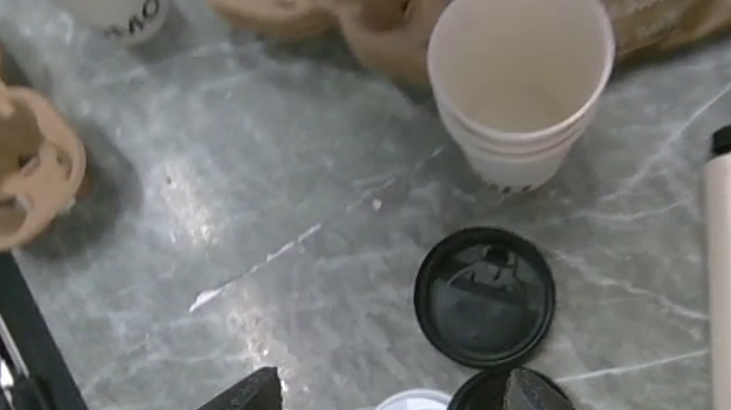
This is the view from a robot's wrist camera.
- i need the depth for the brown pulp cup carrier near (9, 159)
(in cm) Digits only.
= 50.8
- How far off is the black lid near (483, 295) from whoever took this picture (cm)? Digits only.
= 45.3
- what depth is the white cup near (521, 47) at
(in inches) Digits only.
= 14.0
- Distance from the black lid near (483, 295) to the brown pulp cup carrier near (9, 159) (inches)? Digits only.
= 14.6
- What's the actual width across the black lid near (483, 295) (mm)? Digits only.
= 91
